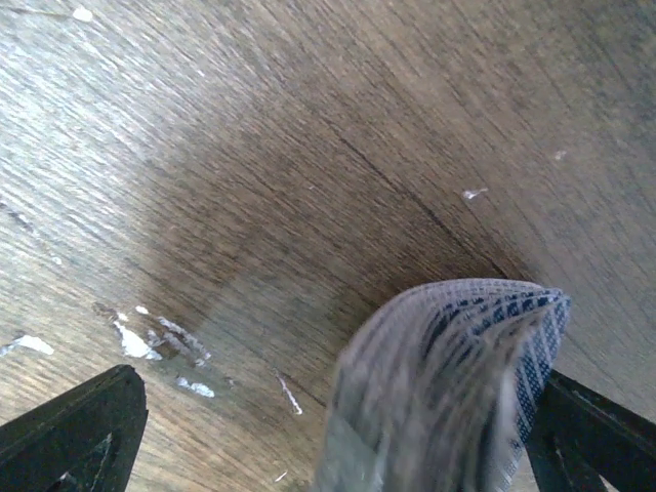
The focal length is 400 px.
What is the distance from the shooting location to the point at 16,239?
0.086 m

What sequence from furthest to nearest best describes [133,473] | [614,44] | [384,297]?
[133,473]
[384,297]
[614,44]

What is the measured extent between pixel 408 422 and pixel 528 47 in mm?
72

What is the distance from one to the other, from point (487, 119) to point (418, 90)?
0.047 ft

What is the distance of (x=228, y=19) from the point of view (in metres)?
0.067

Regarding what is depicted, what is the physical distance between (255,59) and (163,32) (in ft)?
0.053

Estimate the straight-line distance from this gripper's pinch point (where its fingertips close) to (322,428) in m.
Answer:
0.024

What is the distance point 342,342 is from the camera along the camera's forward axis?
9.8cm

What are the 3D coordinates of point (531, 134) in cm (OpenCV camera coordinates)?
(3.9, -2.1, 7.5)

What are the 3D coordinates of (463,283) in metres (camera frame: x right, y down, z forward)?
(0.030, 0.008, 0.088)

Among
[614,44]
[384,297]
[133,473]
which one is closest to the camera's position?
[614,44]

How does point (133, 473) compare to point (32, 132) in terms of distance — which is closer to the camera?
point (32, 132)

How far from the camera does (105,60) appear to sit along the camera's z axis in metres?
0.070

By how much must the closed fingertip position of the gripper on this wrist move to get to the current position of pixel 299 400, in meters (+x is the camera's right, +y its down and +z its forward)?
(-0.009, 0.007, 0.012)

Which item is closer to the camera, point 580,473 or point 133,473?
point 580,473

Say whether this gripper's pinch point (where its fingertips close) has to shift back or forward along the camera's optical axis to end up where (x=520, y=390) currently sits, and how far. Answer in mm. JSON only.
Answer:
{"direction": "back", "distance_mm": 20}

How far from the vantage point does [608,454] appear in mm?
65

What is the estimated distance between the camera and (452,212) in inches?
3.25

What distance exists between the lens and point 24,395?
10.7cm

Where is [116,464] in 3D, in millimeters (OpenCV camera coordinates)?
(-44, 46, 83)

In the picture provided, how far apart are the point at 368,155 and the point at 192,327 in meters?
0.058

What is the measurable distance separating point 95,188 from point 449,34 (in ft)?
0.240

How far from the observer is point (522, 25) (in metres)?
0.067

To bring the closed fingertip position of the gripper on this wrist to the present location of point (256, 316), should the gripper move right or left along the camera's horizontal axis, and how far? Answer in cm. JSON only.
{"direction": "left", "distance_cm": 1.8}

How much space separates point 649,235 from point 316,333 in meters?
0.076

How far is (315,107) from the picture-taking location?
7.3cm
